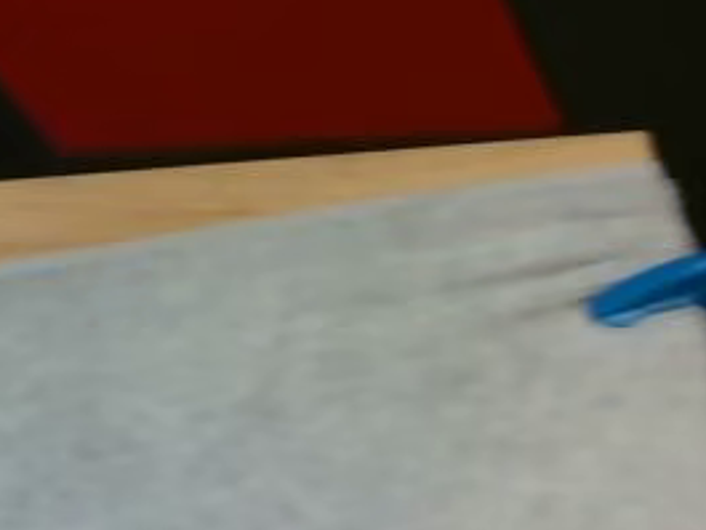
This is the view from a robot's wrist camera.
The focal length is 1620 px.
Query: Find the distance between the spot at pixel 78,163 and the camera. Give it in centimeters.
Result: 104.4 centimeters
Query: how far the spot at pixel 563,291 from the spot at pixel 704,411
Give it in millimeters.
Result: 64 millimeters
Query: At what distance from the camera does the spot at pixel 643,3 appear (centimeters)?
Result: 95.1 centimeters
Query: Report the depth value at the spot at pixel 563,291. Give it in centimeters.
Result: 56.1 centimeters
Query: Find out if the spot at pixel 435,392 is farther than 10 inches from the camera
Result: yep
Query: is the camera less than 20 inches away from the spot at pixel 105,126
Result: nope
